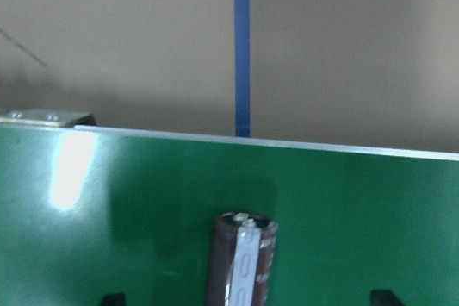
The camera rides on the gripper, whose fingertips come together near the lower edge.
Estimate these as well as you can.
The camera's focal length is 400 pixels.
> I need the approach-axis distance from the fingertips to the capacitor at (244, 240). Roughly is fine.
About 1 in.
